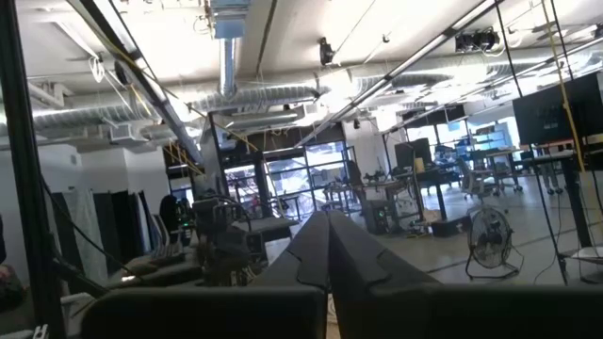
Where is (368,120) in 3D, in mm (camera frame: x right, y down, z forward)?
(1276, -945, 5580)

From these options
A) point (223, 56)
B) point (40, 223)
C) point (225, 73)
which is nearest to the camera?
point (40, 223)

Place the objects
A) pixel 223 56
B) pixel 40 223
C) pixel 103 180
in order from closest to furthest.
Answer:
pixel 40 223, pixel 223 56, pixel 103 180

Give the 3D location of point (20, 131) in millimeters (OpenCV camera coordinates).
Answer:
(-592, -86, 647)

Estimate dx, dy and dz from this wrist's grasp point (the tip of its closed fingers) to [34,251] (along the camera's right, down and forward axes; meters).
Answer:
(-0.569, 0.150, 0.532)

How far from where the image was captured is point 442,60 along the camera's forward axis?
15.577ft

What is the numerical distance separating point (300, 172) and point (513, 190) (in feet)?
11.48

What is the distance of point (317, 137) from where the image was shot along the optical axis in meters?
5.58

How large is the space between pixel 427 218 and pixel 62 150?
226.58 inches

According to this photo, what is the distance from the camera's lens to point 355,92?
4979mm

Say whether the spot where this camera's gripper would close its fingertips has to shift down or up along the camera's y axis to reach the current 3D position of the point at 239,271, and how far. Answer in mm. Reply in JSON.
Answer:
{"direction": "down", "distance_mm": 182}

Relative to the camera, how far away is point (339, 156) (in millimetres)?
5494

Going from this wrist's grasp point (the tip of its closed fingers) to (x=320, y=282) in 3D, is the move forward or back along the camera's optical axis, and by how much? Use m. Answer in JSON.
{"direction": "back", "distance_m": 0.050}

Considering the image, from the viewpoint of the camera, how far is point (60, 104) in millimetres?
3788

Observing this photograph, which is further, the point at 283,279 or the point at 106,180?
the point at 106,180

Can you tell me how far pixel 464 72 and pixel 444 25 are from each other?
123.4cm

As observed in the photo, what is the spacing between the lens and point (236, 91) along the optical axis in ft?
14.59

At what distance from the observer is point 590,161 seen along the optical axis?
7.365ft

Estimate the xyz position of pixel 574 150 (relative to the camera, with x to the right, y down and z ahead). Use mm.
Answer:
(2138, -169, 2356)

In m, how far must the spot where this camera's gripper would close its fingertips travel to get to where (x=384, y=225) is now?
5.38

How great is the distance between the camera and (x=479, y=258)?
297.4 cm

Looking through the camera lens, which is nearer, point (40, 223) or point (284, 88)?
point (40, 223)

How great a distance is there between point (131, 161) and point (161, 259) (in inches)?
164.54

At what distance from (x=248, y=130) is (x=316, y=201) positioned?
1724mm

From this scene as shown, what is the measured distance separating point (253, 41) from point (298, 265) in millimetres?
4011

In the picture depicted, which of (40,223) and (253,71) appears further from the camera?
(253,71)

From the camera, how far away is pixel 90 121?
416.5 centimetres
